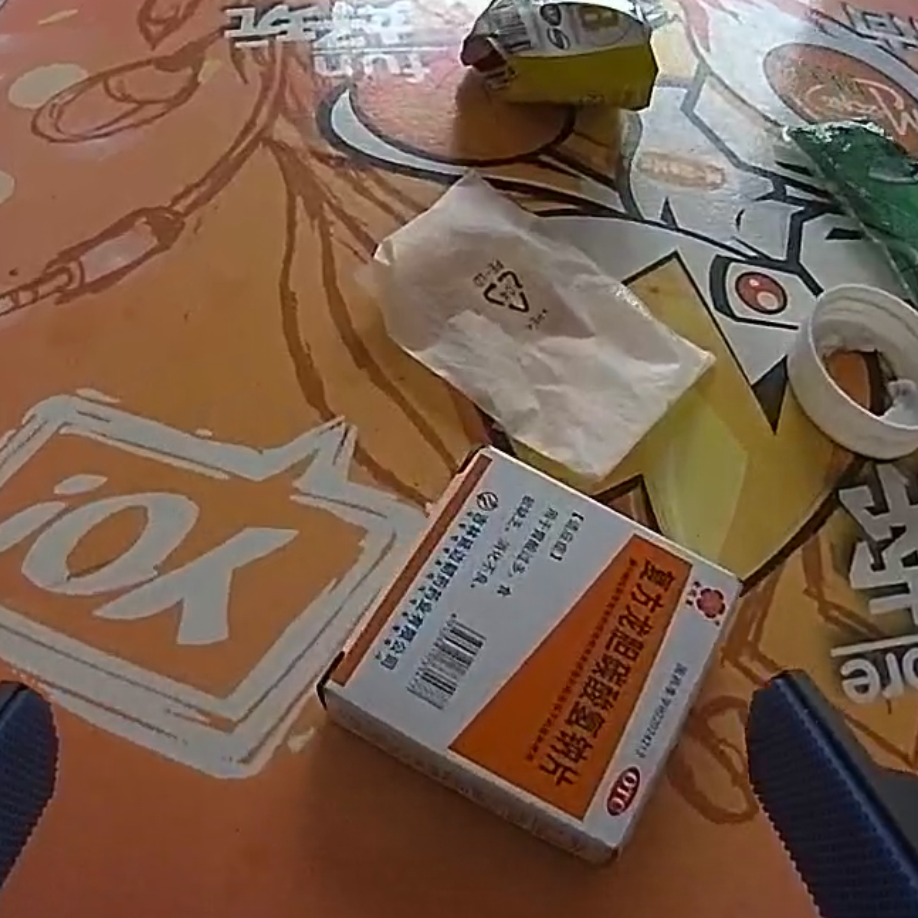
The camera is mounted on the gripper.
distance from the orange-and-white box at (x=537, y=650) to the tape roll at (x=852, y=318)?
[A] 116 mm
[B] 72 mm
[A]

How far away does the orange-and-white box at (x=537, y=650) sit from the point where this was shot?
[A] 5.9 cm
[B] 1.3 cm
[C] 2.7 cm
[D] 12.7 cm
[D]

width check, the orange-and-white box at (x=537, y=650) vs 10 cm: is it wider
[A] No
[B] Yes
[A]

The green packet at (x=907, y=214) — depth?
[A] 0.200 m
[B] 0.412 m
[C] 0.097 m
[A]

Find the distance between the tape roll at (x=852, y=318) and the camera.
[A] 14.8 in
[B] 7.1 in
[B]

